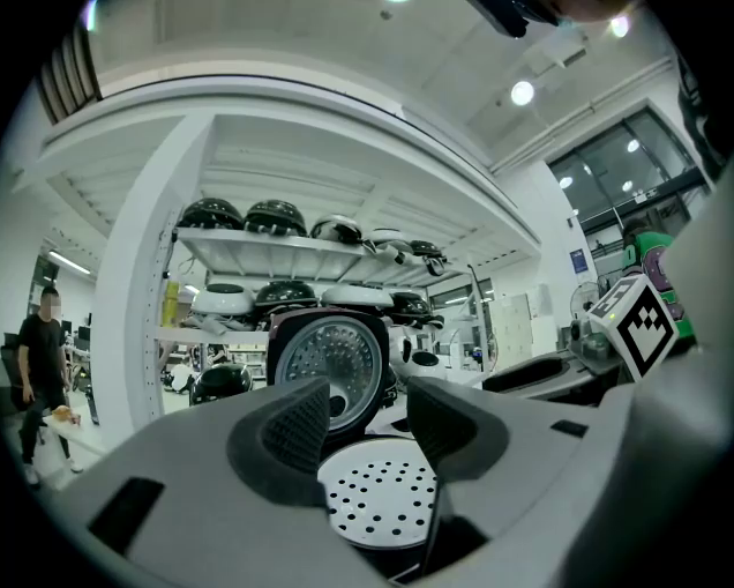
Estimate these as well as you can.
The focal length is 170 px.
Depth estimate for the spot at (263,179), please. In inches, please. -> 54.7 inches
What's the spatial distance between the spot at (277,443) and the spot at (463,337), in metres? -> 5.592 metres
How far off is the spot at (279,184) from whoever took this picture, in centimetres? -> 148.8 centimetres
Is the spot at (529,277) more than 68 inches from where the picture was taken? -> yep
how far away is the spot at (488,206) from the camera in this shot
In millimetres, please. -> 1675 millimetres
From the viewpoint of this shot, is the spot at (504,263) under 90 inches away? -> nope
